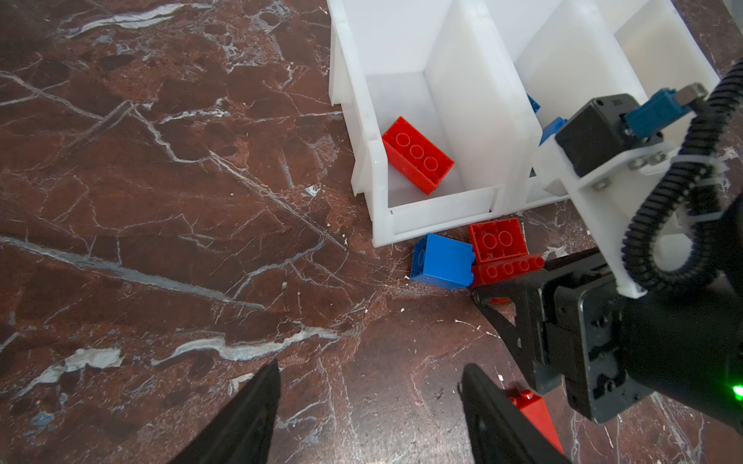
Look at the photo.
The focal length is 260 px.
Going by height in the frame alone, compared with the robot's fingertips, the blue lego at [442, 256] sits higher.
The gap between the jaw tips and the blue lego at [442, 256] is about 12.8 cm.
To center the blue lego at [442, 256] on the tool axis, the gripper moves 5.8 cm to the right and 2.1 cm down.
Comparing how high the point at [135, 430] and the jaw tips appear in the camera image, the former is lower.
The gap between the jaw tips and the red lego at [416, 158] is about 18.0 cm.
